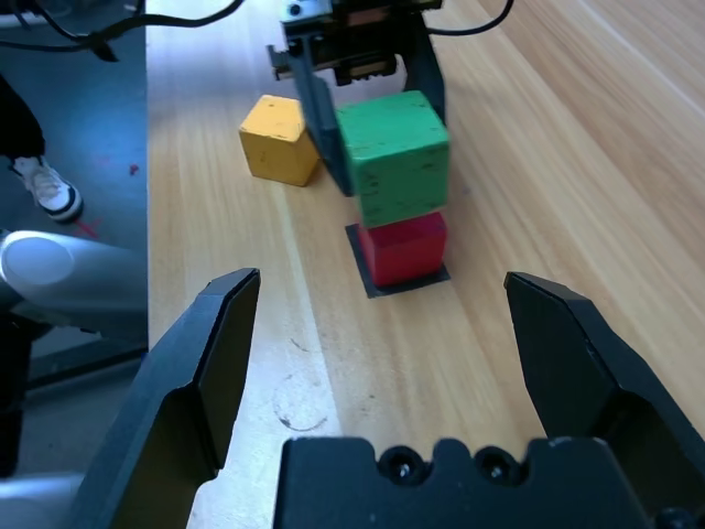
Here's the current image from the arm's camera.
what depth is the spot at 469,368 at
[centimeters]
21.9 centimeters
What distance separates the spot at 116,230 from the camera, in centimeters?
123.7 centimeters
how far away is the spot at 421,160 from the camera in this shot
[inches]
6.8 inches
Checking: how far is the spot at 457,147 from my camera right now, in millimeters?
304 millimeters
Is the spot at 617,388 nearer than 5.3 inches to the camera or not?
Yes
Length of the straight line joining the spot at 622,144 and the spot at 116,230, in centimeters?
126.5 centimeters
